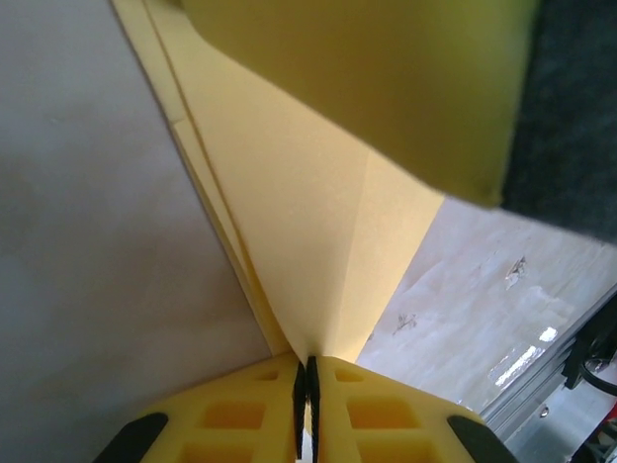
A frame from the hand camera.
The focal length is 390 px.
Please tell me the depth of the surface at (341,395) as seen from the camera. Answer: 0.071 m, roughly.
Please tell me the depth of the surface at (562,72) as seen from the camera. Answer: 0.021 m, roughly.
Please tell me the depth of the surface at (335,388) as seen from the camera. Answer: 0.073 m, roughly.
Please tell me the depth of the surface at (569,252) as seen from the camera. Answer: 0.178 m, roughly.
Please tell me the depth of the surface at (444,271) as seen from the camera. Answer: 0.115 m, roughly.
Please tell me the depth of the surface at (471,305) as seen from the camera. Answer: 0.139 m, roughly.
